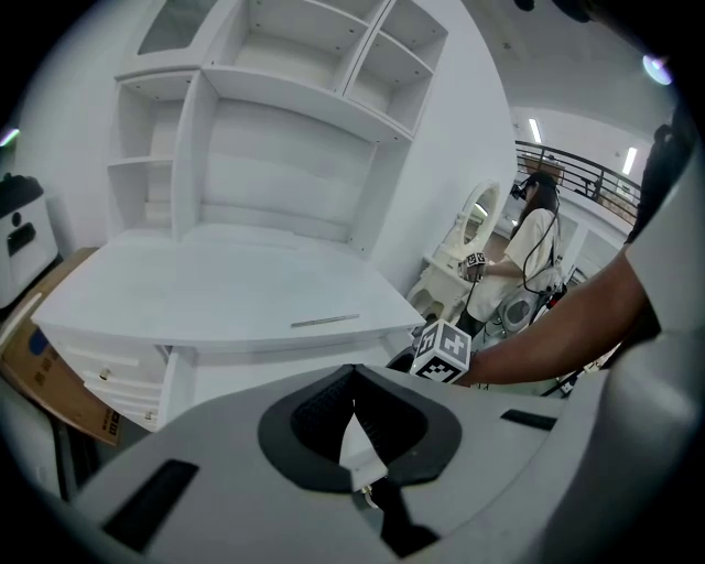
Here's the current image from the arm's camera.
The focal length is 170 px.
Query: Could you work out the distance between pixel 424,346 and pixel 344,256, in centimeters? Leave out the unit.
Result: 51.0
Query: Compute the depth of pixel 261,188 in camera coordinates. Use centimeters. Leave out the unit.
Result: 58.5
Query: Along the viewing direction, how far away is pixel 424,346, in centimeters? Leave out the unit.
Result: 24.7
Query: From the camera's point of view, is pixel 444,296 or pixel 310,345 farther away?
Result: pixel 444,296
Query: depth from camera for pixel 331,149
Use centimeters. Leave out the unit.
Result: 59.6
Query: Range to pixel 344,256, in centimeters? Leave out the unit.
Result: 68.6
